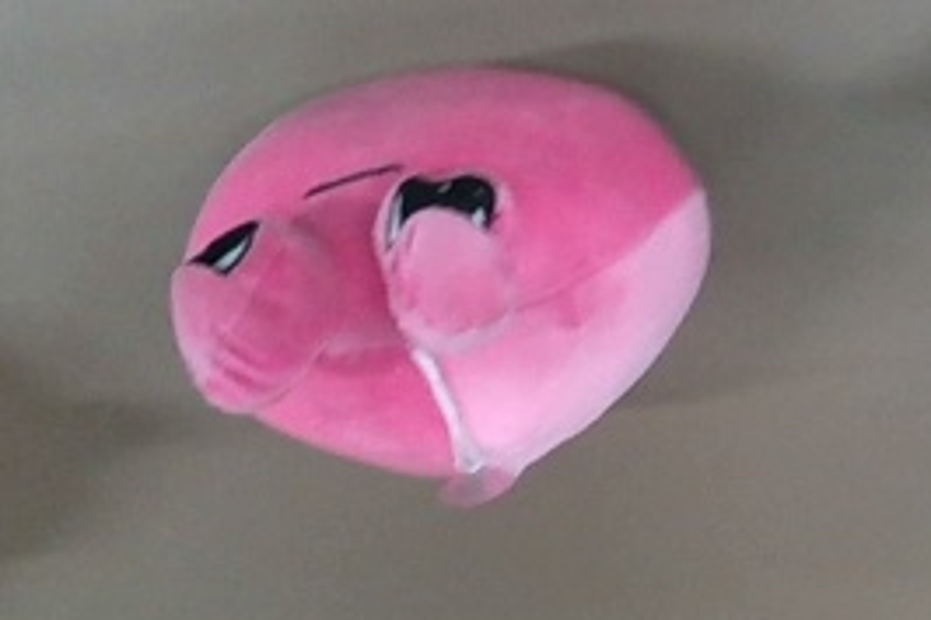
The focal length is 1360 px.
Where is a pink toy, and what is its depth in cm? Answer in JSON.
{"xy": [446, 264], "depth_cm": 36.8}
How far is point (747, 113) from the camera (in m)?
0.543
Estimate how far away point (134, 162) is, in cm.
57.7
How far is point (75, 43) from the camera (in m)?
0.567
